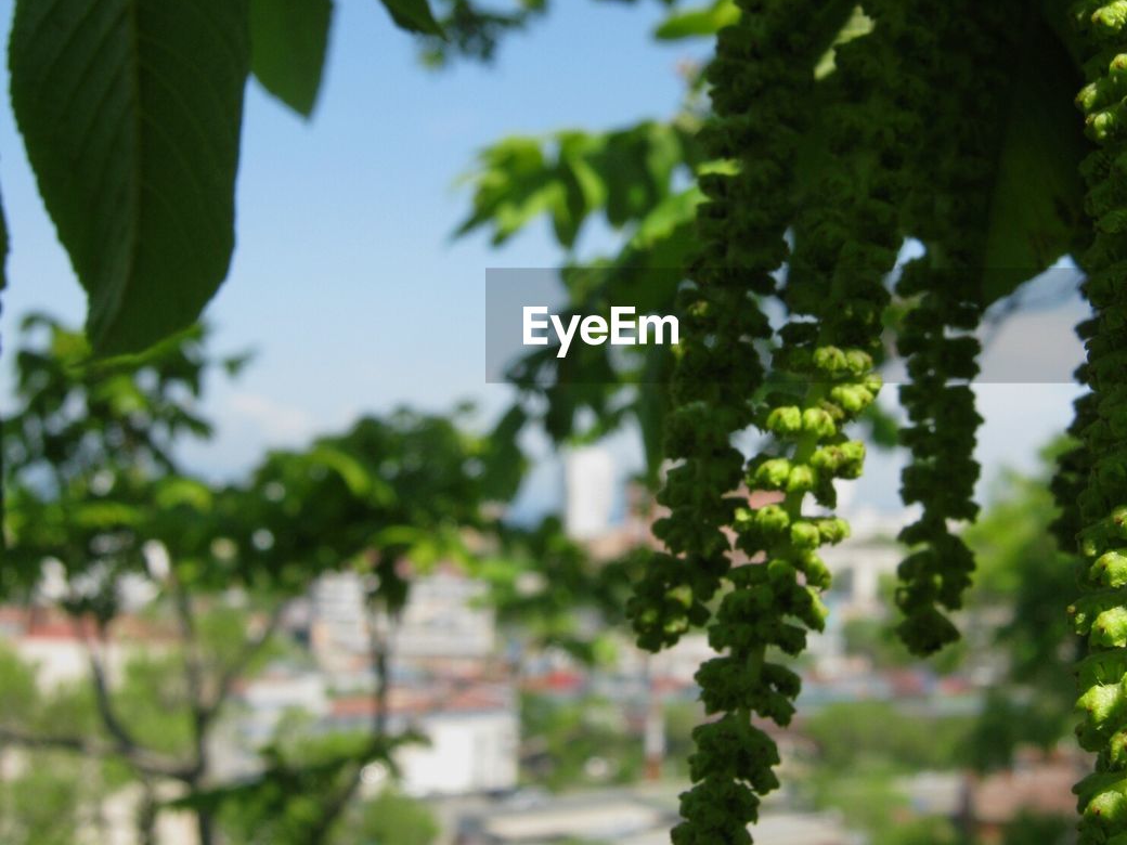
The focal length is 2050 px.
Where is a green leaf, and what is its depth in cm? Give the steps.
Pixel: (1035, 169)
Opposite edges: (1007, 294), (1054, 36)
Apparent size = sqrt((1054 - 1007)**2 + (294 - 36)**2) = 262 px
Physical size ~ 8.3 cm
Distance = focal length * physical size / apparent size = 2050 * 8.3 / 262 = 64.9 cm
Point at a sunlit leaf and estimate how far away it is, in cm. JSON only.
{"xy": [287, 13], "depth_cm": 70.3}
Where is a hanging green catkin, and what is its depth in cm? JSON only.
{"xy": [736, 249], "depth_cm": 61.2}
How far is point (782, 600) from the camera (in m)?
0.599
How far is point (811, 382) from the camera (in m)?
0.605
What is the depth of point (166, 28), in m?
0.634
